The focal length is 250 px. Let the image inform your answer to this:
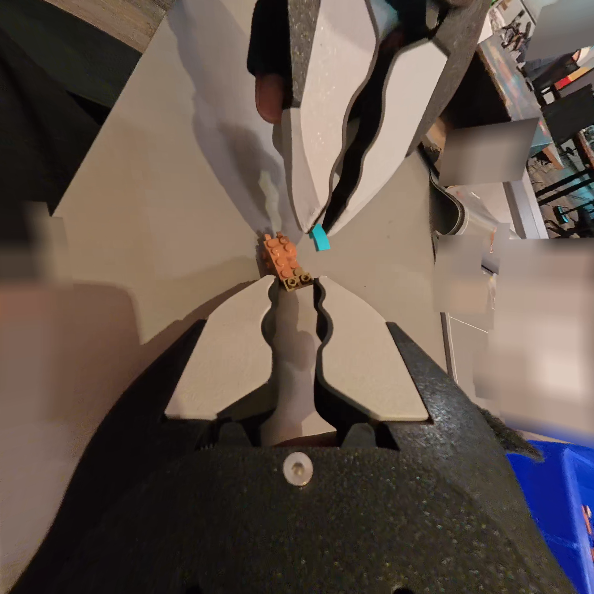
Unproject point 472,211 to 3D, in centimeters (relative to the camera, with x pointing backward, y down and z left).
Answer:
(-27.9, -9.5, -19.7)

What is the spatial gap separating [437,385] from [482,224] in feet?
0.930

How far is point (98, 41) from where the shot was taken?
0.255 m

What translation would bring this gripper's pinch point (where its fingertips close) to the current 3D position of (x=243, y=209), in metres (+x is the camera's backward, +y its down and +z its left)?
(-0.022, -0.049, 0.036)

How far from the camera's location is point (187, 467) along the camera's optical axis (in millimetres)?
49

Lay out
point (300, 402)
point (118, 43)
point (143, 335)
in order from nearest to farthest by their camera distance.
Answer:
point (143, 335) → point (300, 402) → point (118, 43)

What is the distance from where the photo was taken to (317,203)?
0.403ft

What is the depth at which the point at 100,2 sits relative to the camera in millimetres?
1054

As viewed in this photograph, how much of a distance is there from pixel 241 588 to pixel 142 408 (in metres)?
0.044

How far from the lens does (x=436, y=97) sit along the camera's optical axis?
0.387 feet

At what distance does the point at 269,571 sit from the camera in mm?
38

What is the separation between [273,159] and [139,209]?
0.351 feet

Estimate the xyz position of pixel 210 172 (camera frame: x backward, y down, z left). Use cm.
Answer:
(-16.1, -8.1, 5.6)

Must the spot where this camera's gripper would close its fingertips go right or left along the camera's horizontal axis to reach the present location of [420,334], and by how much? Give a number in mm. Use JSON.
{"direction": "right", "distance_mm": 112}

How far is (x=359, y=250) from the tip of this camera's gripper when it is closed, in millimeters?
94

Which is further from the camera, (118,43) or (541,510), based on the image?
(118,43)

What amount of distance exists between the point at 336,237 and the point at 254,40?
126mm

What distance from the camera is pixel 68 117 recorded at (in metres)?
0.188

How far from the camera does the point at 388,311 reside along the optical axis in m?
0.213

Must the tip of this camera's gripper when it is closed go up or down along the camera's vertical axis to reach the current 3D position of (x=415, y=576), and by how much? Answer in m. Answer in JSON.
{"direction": "down", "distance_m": 0.052}

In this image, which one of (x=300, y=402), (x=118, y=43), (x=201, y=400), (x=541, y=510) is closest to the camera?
(x=201, y=400)

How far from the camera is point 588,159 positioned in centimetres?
311.4

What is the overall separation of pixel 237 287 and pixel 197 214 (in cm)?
5.0

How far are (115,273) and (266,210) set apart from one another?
100 mm

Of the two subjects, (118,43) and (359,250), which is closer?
(359,250)

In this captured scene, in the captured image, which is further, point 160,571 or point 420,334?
point 420,334

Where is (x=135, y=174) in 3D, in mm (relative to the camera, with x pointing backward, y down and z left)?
(-137, -67, 89)
